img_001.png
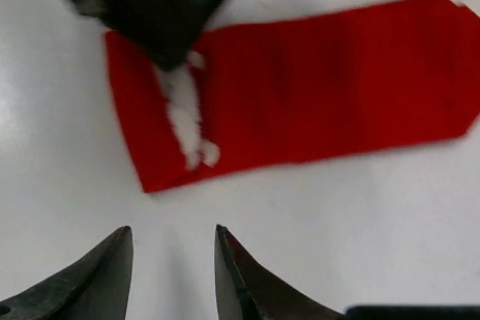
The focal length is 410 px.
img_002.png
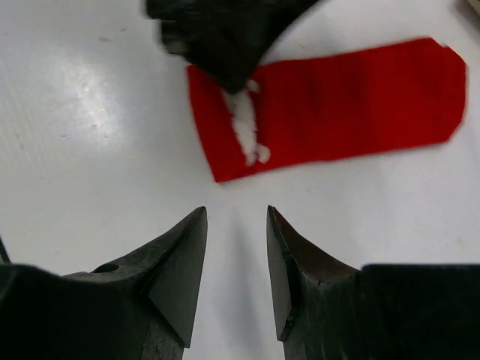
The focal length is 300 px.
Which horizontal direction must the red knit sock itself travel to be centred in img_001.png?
left
